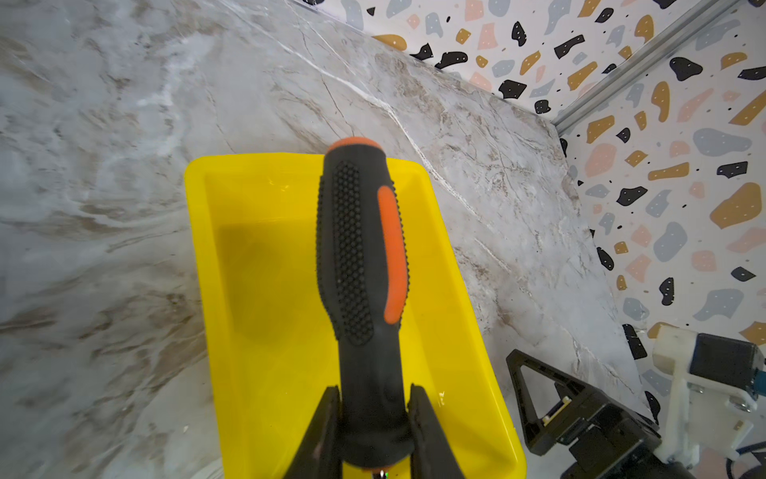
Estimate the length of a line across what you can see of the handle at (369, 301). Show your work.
True size: about 2.4 cm
Edge pixels: (324, 307), (405, 298)
Size in the image = sqrt((405 - 324)^2 + (307 - 298)^2) = 81 px
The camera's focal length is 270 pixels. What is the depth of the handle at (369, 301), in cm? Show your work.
Distance from the camera = focal length * true size / size in the image = 270 * 2.4 / 81 = 8.0 cm
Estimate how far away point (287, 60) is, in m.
0.31
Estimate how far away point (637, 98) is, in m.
0.50
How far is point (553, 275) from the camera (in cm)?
39.9
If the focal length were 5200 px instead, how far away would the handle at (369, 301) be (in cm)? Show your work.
Distance from the camera = focal length * true size / size in the image = 5200 * 2.4 / 81 = 154.1 cm
